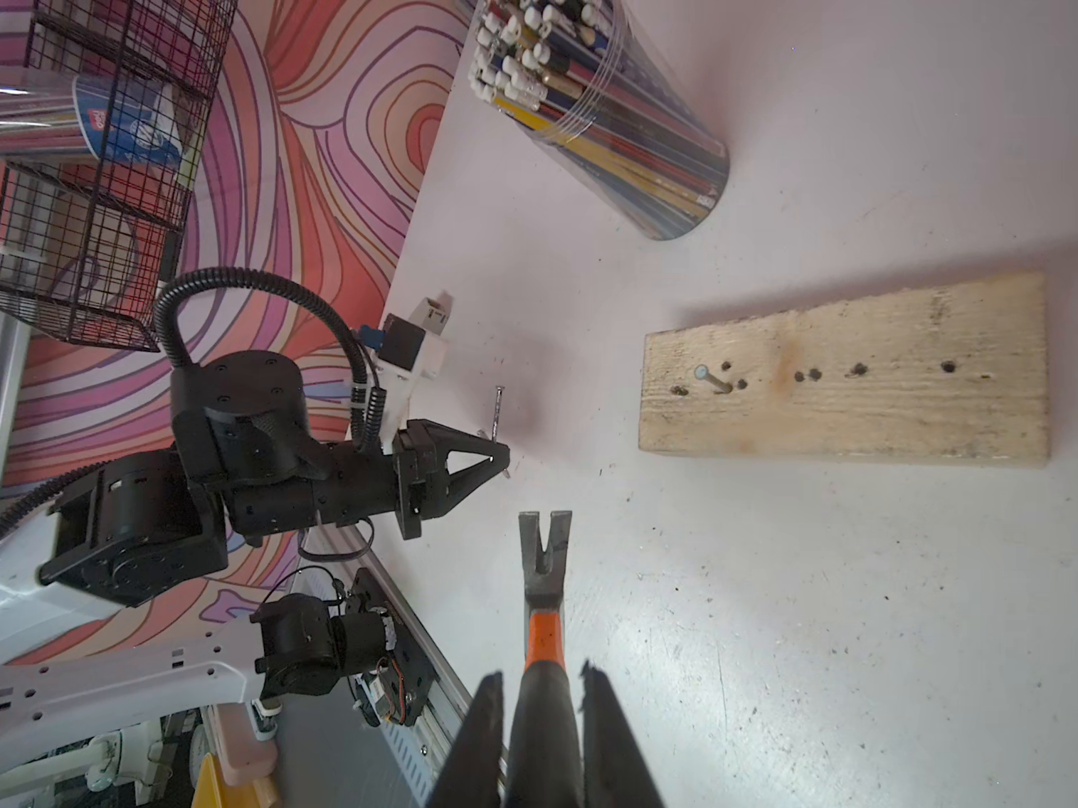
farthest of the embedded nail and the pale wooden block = the embedded nail
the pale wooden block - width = 0.082 meters
